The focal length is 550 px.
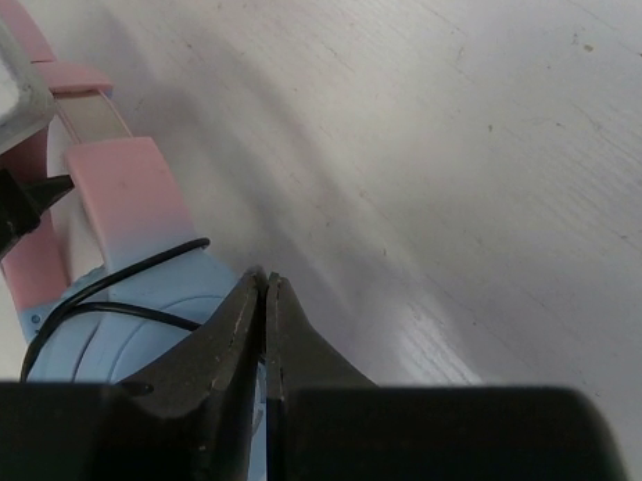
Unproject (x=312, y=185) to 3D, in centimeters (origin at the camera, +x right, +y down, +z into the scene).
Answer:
(-0.3, -2.2, 21.2)

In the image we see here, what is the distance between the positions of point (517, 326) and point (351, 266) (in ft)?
0.202

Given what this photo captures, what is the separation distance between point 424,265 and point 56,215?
8.58 inches

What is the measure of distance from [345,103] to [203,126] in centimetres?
7.3

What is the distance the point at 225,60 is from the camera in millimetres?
231

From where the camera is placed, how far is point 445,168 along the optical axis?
0.184 m

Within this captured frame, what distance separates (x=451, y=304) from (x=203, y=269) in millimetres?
86

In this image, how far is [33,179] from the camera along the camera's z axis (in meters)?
0.235

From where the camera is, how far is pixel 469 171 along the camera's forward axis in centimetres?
18.0

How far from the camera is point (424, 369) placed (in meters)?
0.193

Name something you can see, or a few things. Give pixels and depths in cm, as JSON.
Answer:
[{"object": "blue earcup", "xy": [107, 352], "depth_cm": 13.4}]

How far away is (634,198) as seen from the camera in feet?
0.514

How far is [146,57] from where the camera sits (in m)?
0.257

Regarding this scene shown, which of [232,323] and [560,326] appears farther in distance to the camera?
[560,326]

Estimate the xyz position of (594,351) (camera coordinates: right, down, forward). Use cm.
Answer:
(8.0, 3.3, 16.5)

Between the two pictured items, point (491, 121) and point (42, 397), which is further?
point (491, 121)

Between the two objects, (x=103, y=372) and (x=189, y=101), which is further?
(x=189, y=101)

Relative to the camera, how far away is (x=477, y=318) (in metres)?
0.182
